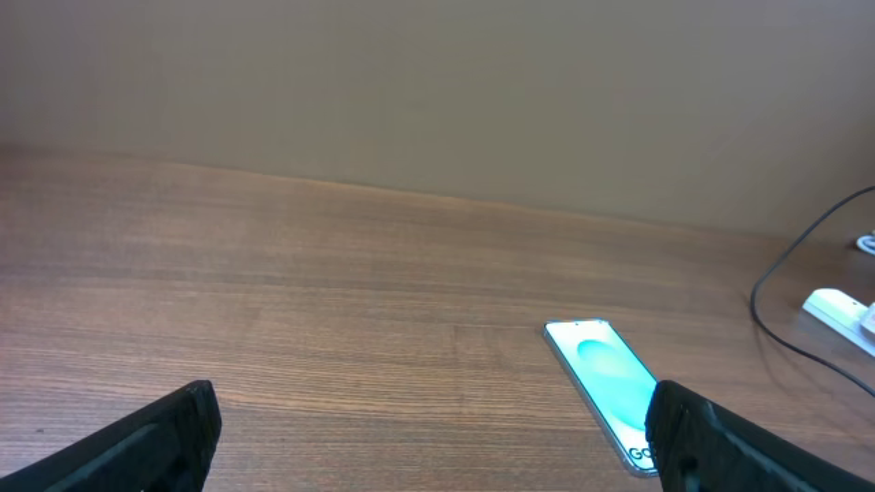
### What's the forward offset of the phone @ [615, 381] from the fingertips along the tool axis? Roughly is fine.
20 centimetres.

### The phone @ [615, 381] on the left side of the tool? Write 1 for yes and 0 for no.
0

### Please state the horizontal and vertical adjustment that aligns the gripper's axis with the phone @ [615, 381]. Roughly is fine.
Right by 14 centimetres, then down by 18 centimetres.

